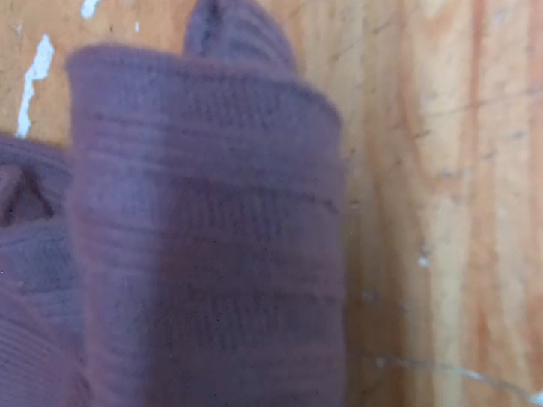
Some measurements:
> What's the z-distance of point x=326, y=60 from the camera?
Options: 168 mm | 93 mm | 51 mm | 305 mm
93 mm
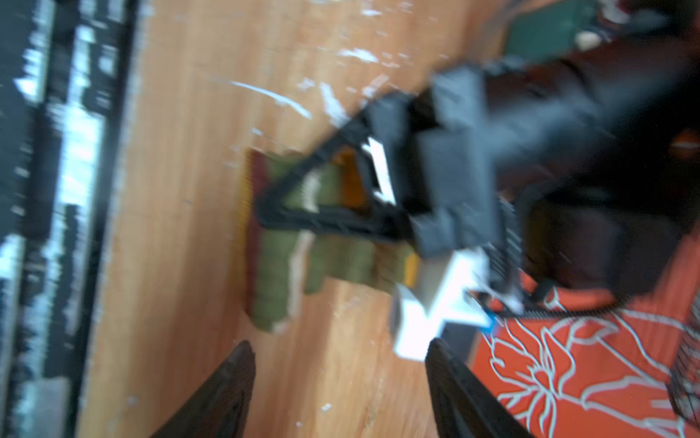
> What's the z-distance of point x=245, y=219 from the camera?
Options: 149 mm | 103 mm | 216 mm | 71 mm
149 mm
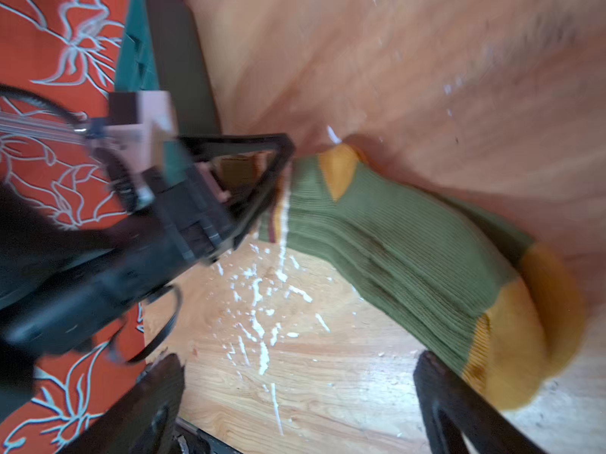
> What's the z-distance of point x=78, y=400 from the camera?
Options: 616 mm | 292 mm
616 mm
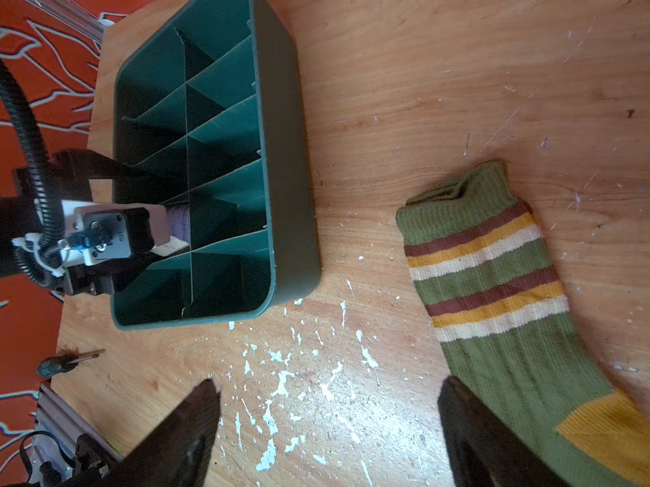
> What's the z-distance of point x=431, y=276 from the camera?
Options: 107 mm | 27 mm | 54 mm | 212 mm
212 mm
